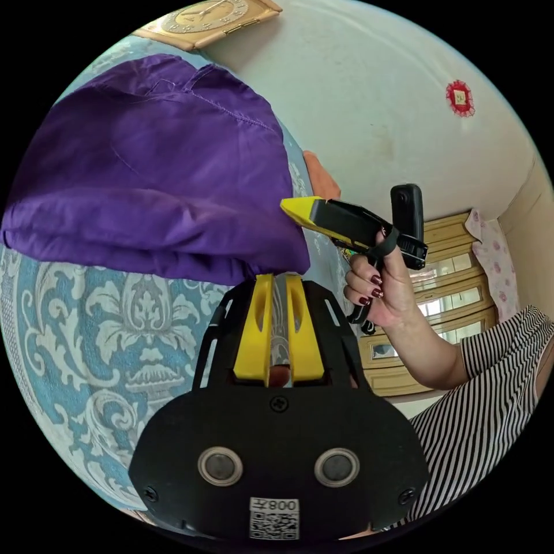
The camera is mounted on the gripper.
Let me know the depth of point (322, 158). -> It's 85.7 cm away.
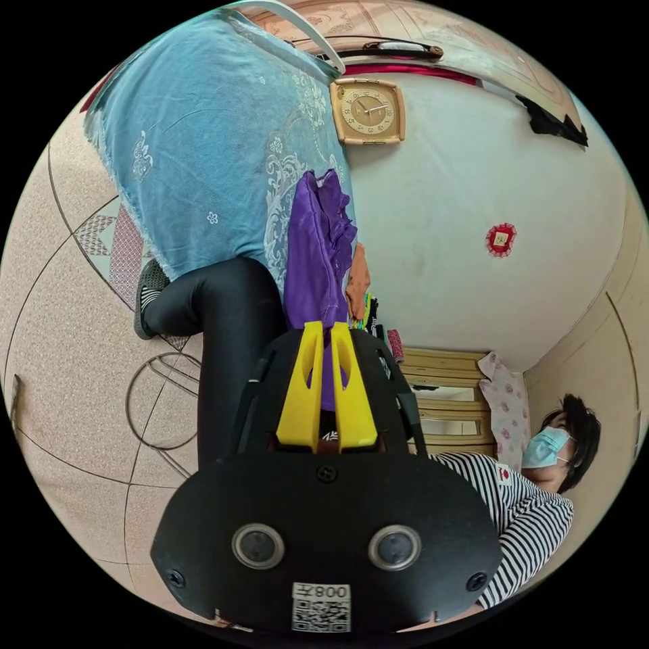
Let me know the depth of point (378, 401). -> It's 7.5 cm away.
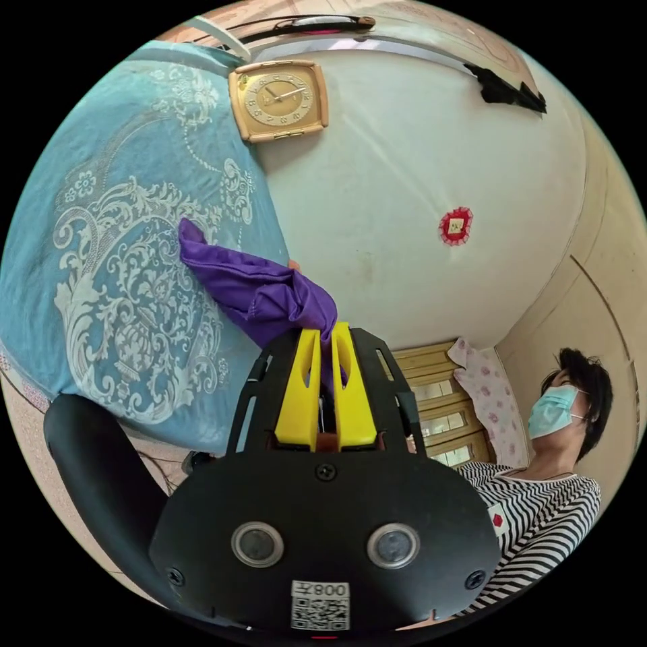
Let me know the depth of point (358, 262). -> It's 127.8 cm away.
